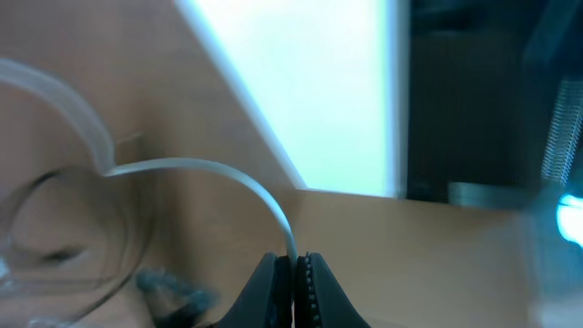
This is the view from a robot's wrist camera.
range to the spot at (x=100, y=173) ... 42.9 centimeters
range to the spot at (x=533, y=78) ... 57.8 centimeters
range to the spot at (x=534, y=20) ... 48.6 centimeters
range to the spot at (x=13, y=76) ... 32.7 centimeters
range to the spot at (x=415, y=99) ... 69.4 centimeters
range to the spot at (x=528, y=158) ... 78.3 centimeters
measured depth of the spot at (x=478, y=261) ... 90.4 centimeters
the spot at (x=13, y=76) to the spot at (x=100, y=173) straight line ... 15.4 centimeters
